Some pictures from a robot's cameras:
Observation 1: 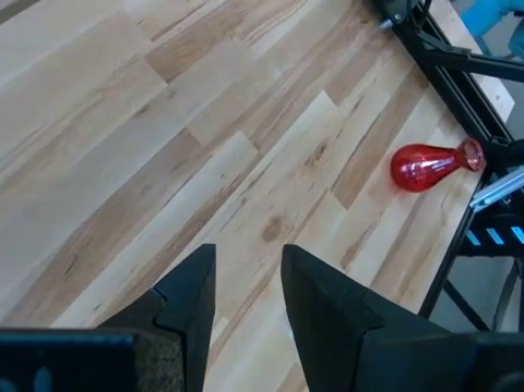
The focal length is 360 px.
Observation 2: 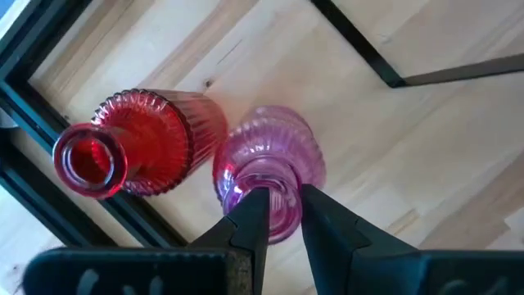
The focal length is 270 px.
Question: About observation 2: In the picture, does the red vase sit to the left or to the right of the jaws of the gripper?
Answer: left

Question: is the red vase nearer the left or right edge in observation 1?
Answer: right

